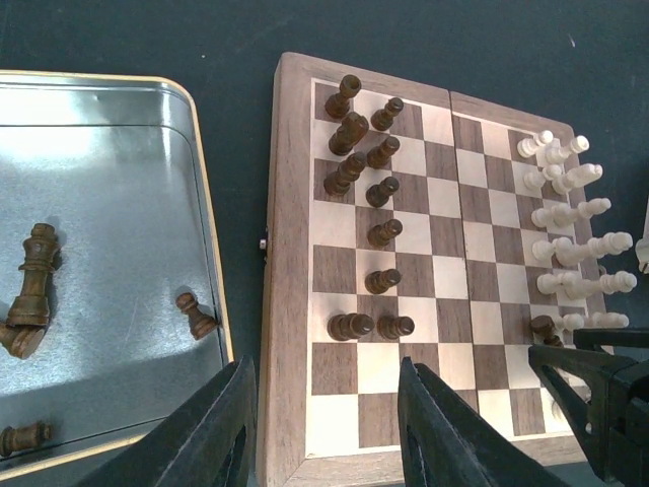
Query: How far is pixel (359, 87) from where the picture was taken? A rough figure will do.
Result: Roughly 0.26m.
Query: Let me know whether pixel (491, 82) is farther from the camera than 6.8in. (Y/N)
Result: Y.
